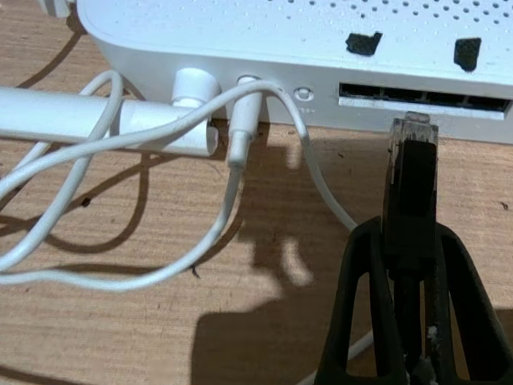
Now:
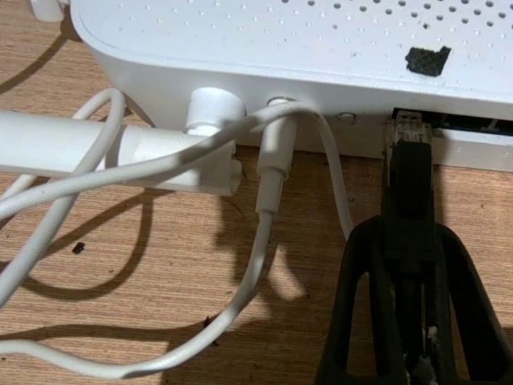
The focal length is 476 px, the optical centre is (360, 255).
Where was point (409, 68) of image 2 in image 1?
[348, 50]
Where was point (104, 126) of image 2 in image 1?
[108, 101]
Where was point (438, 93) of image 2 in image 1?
[372, 70]
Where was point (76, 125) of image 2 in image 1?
[84, 100]
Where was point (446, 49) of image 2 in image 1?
[378, 34]
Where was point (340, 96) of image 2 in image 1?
[295, 74]
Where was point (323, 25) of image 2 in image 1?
[279, 17]
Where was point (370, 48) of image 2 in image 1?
[317, 34]
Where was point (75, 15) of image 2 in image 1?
[81, 11]
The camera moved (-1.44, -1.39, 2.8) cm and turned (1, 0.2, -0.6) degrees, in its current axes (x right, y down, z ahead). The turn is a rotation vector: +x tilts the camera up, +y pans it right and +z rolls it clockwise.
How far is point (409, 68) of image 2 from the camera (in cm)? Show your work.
Same point in image 1: (348, 50)
Lens distortion: small
Corrected for the turn = (348, 50) rotated by (-1, -0.2, 0.6) degrees = (349, 60)
Disparity in x = 349 - 409 = -60 px
Pixels from centre = 349 - 360 = -11 px
Depth = (focal length * move right - pixels from centre * move ahead) / disparity = (476 * (-1.44) - (-11) * 2.8) / (-60) = (-685.44 - (-30.8)) / (-60) = -654.64 / (-60) = 10.9 cm
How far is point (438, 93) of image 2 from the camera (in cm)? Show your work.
Same point in image 1: (372, 70)
Lens distortion: small
Corrected for the turn = (372, 70) rotated by (-1, -0.2, 0.6) degrees = (372, 80)
Disparity in x = 372 - 438 = -66 px
Pixels from centre = 372 - 360 = 12 px
Depth = (focal length * move right - pixels from centre * move ahead) / disparity = (476 * (-1.44) - 12 * 2.8) / (-66) = (-685.44 - 33.6) / (-66) = -719.04 / (-66) = 10.9 cm
